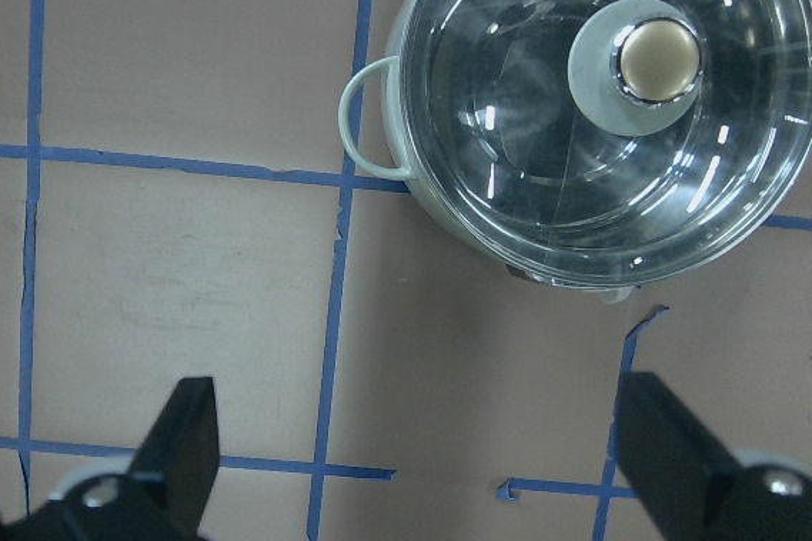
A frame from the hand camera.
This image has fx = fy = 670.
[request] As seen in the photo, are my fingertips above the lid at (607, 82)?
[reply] no
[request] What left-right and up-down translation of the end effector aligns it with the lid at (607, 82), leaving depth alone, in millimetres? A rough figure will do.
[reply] right by 102 mm; up by 75 mm
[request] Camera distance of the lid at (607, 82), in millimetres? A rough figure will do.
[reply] 327 mm
